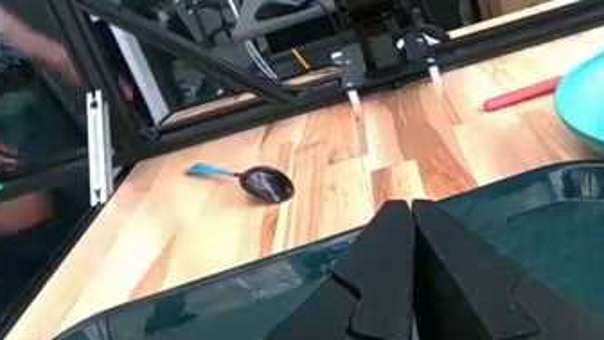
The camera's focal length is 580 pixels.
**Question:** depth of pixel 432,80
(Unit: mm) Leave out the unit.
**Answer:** 707

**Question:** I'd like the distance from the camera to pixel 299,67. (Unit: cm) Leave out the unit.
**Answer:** 105.2

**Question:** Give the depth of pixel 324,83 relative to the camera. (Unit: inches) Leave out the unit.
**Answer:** 30.9

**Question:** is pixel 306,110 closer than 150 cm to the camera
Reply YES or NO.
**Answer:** YES.

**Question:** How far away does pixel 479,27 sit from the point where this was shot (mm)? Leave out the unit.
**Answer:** 812

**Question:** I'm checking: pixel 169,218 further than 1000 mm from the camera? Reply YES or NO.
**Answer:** NO.

